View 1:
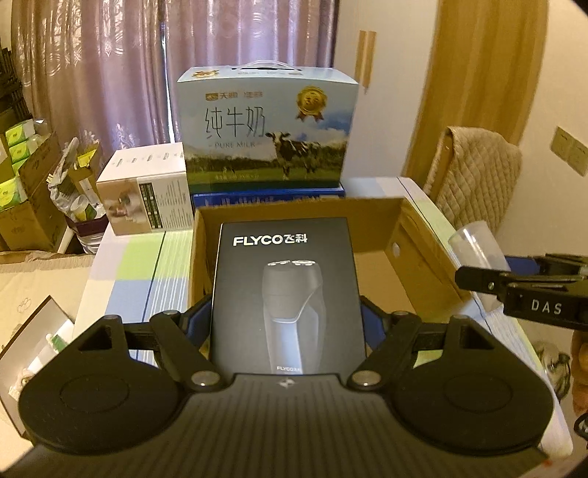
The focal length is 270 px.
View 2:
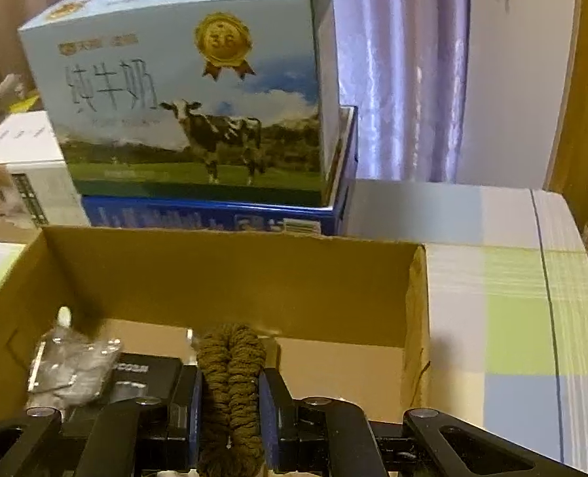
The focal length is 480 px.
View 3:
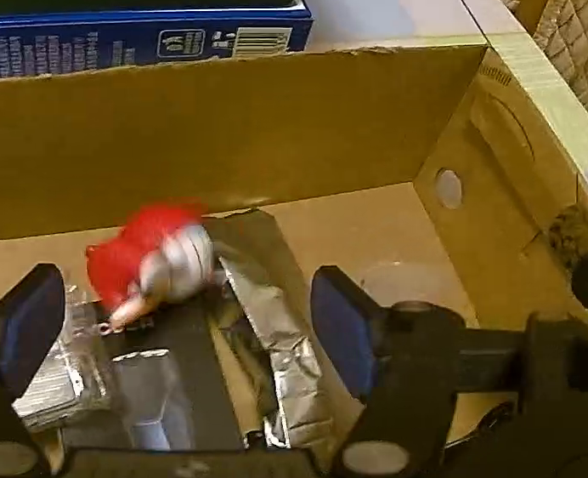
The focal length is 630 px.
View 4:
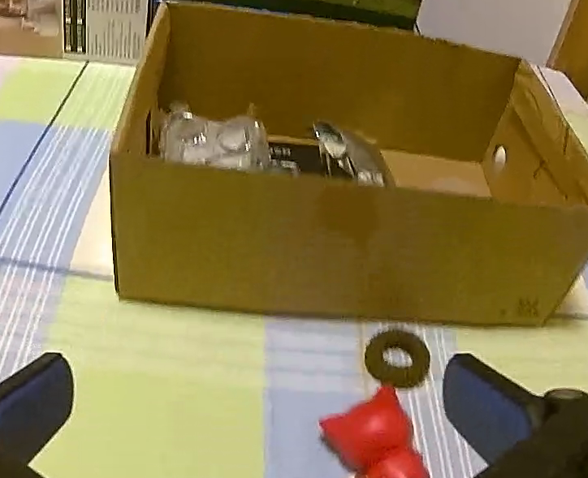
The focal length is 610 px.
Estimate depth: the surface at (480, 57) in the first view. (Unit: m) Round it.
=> It's roughly 0.49 m from the lens.
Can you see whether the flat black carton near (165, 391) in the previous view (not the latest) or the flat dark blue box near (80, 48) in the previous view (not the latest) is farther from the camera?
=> Probably the flat dark blue box.
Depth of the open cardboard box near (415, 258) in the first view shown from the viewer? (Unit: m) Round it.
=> Around 0.41 m.
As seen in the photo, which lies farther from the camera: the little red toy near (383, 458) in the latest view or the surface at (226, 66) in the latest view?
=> The surface at (226, 66) in the latest view lies farther out.
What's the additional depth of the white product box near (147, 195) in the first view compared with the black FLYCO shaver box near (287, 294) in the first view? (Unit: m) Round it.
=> It's 0.32 m deeper.
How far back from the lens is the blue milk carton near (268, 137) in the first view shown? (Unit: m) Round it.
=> Close to 0.41 m.
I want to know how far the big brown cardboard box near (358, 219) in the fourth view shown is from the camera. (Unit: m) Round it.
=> About 0.36 m.
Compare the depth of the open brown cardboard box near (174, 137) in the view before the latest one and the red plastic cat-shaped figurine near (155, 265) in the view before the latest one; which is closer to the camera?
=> Going with the red plastic cat-shaped figurine.
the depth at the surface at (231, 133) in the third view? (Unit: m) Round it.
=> The surface at (231, 133) in the third view sits about 0.32 m away.
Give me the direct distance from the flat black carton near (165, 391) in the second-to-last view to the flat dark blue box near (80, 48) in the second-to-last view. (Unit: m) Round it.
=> Around 0.21 m.
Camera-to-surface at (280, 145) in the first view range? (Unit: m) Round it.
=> I'd estimate 0.42 m.
